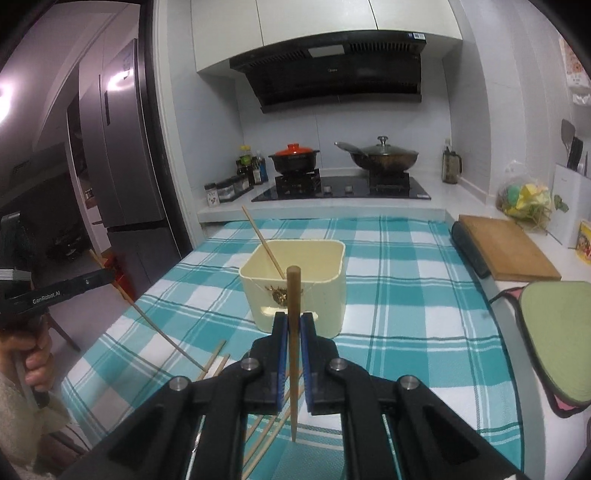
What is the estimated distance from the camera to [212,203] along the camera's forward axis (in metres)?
1.02

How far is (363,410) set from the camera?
47mm

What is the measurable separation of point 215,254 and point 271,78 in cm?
93.2

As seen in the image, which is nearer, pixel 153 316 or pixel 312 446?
pixel 312 446

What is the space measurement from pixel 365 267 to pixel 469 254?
27.4 centimetres

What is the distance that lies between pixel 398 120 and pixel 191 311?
4.242ft

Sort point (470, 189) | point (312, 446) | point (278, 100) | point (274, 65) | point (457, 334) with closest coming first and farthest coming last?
point (312, 446)
point (457, 334)
point (470, 189)
point (274, 65)
point (278, 100)

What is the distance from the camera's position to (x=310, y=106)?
1.17 metres

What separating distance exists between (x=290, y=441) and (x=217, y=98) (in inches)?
56.09

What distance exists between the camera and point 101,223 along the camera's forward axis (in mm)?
1827

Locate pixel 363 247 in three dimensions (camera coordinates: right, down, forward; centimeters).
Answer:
(18.8, 2.0, 62.0)

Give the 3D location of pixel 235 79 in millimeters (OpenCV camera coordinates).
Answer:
(-371, -1037, 1177)

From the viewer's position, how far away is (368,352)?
0.32 meters

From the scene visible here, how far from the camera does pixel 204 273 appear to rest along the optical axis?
606 millimetres

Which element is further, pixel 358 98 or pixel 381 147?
pixel 358 98

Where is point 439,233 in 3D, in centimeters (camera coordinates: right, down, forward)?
(46.0, -2.8, 63.7)

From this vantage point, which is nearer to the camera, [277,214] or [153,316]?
[153,316]

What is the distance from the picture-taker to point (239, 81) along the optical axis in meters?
1.19

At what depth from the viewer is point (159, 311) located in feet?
1.54

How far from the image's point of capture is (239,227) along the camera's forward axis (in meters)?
0.89

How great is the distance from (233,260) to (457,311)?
1.938ft

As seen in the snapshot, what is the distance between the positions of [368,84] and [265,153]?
0.75 metres

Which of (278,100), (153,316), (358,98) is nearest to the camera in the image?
(153,316)
